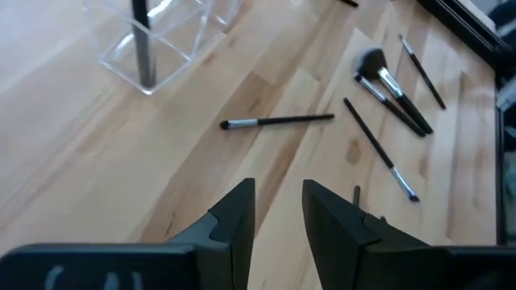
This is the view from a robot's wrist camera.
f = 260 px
Which way should the gripper drift, left or right, to steer clear of the silver ferrule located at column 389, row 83?
A. right B. left

B

Would the silver ferrule sit on the left once the photo is rotated through 180 degrees?
A. yes B. no

A

